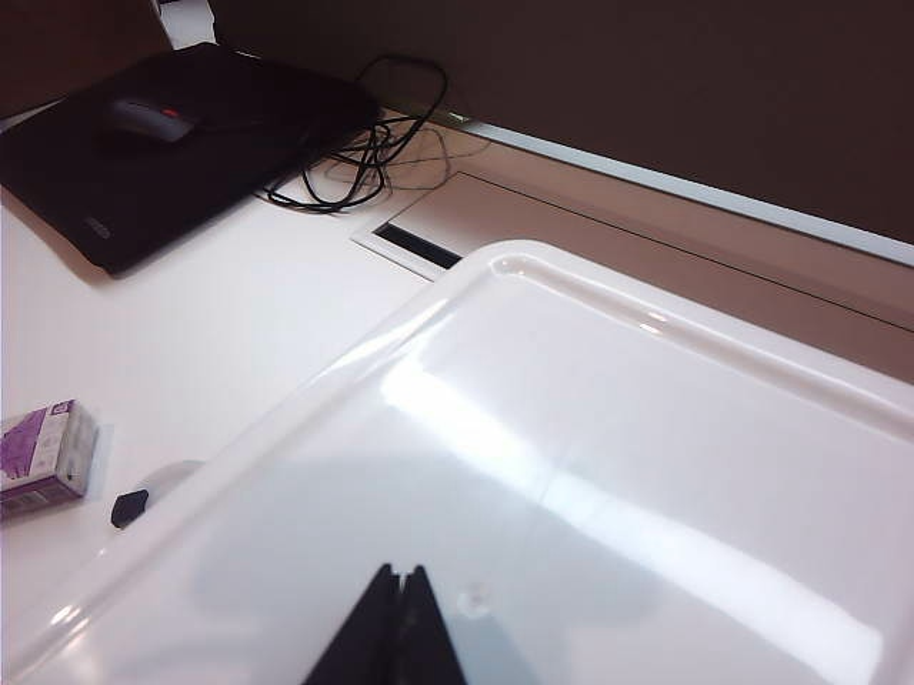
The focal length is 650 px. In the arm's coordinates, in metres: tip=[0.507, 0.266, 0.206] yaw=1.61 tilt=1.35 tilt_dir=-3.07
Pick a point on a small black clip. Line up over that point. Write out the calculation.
Small black clip: at (130, 503)
Where the gripper would land: below the picture
Gap right in the picture ≈ -0.180 m
Gap up in the picture ≈ 0.126 m
Picture right, in the arm's axes = (cos(yaw), sin(yaw)) = (cos(1.61), sin(1.61)) = (-0.039, 0.999)
Picture up, in the arm's axes = (-sin(yaw), cos(yaw)) = (-0.999, -0.039)
Move = gap right × picture right + gap up × picture up = -0.180 × (-0.039, 0.999) + 0.126 × (-0.999, -0.039) = (-0.119, -0.185) m
Goal = tip + move = (0.507, 0.266) + (-0.119, -0.185) = (0.388, 0.081) m
Length of the move = √((-0.119)² + (-0.185)²) = 0.220 m
Lined up already (within 0.02 m)? 0.220 ≥ 0.02, so no
